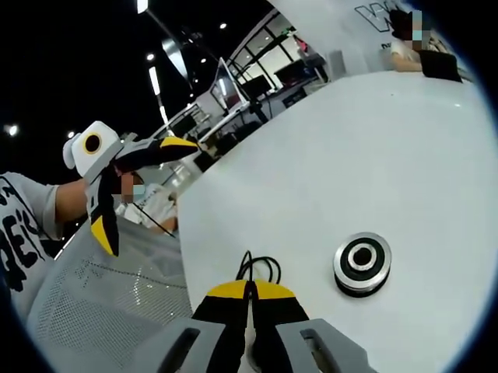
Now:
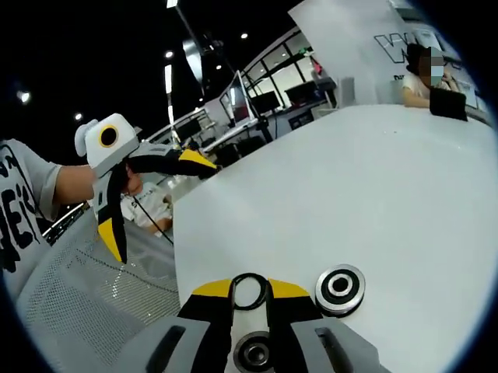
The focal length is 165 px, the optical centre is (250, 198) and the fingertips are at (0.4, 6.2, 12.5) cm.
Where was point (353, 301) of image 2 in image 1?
[379, 275]
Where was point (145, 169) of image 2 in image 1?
[134, 166]
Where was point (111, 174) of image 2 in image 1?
[101, 178]
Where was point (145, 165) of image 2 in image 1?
[132, 163]
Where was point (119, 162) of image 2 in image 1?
[107, 165]
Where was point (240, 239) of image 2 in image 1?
[246, 224]
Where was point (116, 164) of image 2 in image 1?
[104, 167]
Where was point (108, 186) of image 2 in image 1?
[99, 189]
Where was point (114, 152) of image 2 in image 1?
[100, 157]
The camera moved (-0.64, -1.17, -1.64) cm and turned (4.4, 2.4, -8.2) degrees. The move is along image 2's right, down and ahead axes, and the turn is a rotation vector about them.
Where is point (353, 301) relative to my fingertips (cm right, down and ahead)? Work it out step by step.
Same point in image 1: (379, 275)
Lens distortion: too large to triangulate
Estimated depth ≈ 8.5 cm
Right of the camera ≈ 7.5 cm
Down from the camera ≈ 7.6 cm
From the fingertips = (right, down, depth) − fingertips = (7.5, 7.6, 8.5) − (0.4, 6.2, 12.5) = (7.1, 1.4, -4.0) cm
Would closing now pinch that exact spot? no
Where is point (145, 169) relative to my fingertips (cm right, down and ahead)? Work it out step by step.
Same point in image 1: (134, 166)
Lens distortion: too large to triangulate
Estimated depth ≈ 19.2 cm
Right of the camera ≈ -14.4 cm
Down from the camera ≈ -4.0 cm
From the fingertips = (right, down, depth) − fingertips = (-14.4, -4.0, 19.2) − (0.4, 6.2, 12.5) = (-14.8, -10.2, 6.7) cm
Would closing now pinch that exact spot? no
